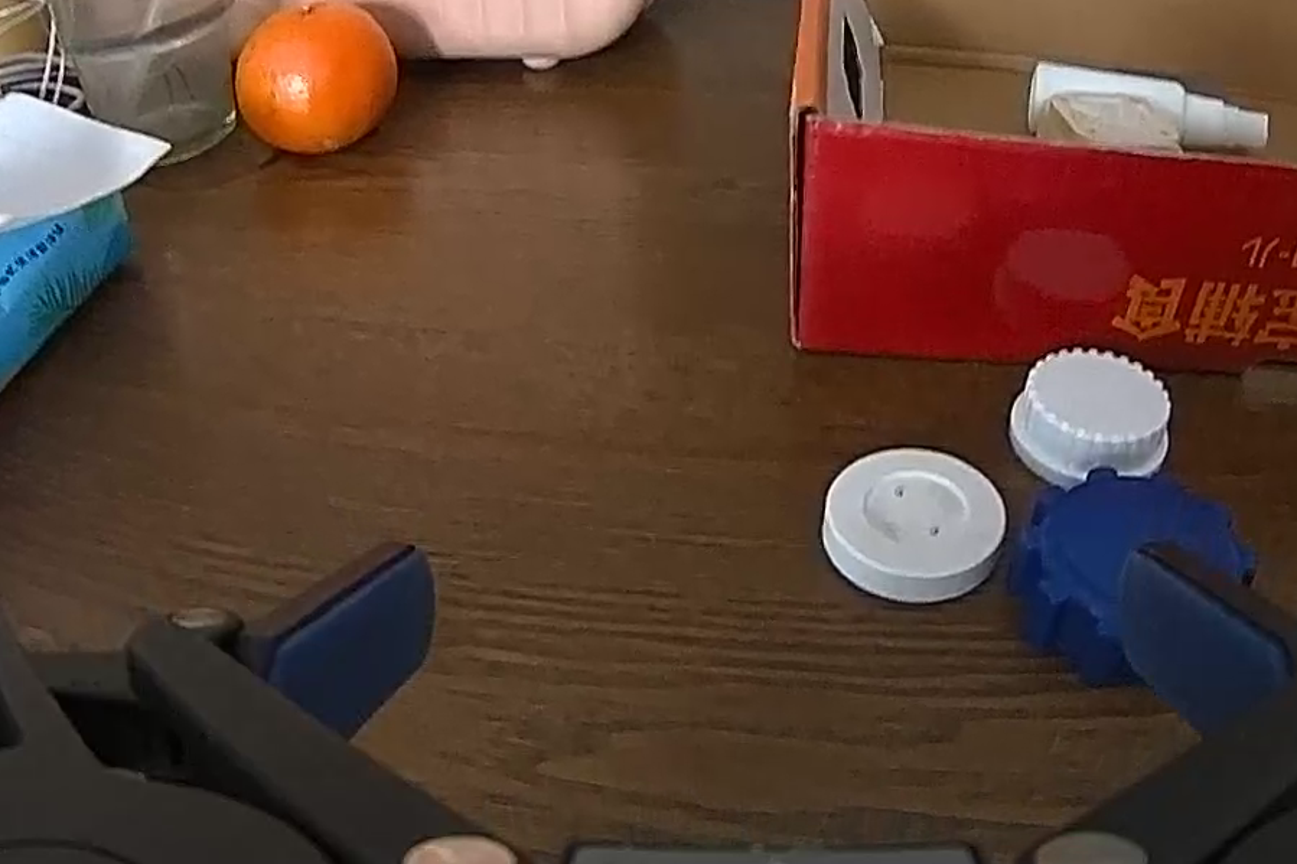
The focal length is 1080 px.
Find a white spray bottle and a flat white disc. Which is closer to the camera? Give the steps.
White spray bottle: pixel (1147, 104), depth ~ 36.7 cm
Flat white disc: pixel (909, 522), depth ~ 23.0 cm
Comparison: 23.0 < 36.7
Closer: flat white disc
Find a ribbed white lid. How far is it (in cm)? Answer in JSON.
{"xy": [1089, 413], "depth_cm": 25.2}
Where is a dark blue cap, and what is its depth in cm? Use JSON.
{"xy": [1074, 553], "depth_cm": 21.4}
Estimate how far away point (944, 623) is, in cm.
21.7
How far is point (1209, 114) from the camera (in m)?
0.395
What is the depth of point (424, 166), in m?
0.382
